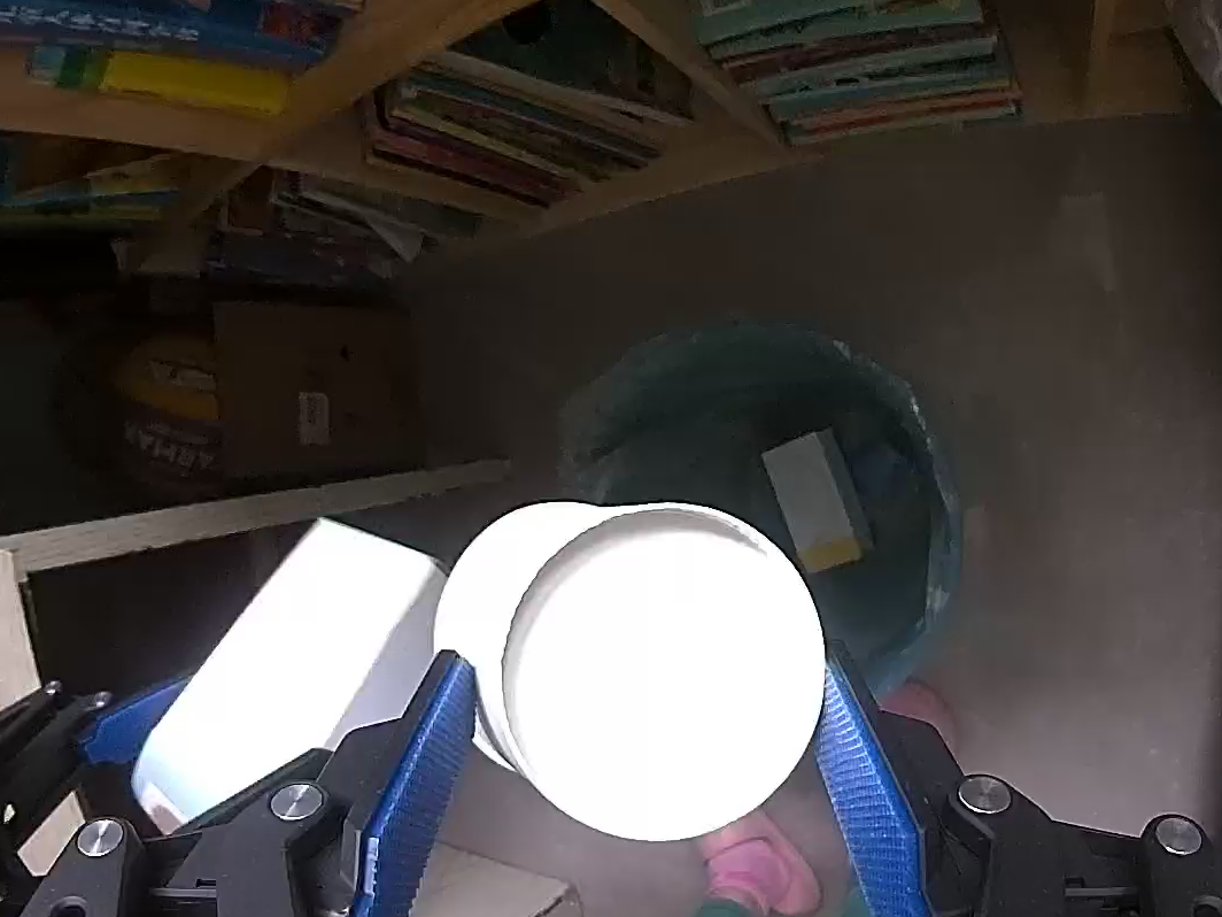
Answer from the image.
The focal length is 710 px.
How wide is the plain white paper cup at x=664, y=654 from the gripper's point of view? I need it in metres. ~0.048 m
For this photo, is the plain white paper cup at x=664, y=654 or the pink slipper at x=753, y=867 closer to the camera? The plain white paper cup
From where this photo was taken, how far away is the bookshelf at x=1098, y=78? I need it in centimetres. ~40.3 cm
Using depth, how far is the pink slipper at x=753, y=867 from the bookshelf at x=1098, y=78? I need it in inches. ~31.2 in
